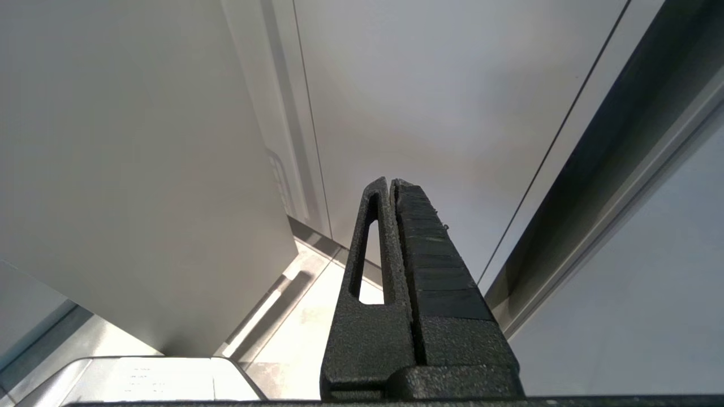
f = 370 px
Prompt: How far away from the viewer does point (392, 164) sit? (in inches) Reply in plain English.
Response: The depth of point (392, 164) is 19.7 inches.

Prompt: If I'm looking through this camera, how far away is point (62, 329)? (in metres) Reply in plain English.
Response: Looking through the camera, point (62, 329) is about 0.774 metres away.

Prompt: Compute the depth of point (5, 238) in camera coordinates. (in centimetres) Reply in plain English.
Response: Point (5, 238) has a depth from the camera of 30.3 centimetres.

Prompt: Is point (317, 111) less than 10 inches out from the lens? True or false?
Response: false

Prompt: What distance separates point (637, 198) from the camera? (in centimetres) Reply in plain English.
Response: The distance from the camera to point (637, 198) is 25.2 centimetres.

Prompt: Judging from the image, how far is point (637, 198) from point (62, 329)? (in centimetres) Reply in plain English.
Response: distance from point (637, 198) to point (62, 329) is roughly 102.8 centimetres

